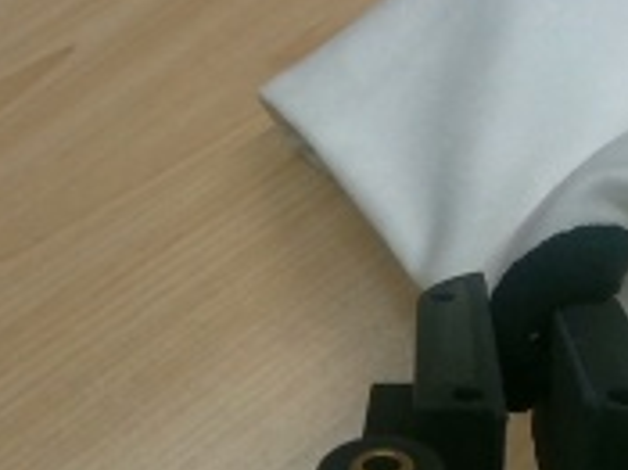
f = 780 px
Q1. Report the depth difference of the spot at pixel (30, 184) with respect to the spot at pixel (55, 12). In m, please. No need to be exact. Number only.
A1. -0.04

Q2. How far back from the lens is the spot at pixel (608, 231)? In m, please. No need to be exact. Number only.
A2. 0.10

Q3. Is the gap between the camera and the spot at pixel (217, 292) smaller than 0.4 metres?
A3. Yes

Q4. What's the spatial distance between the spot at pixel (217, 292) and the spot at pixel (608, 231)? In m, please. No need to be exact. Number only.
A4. 0.10

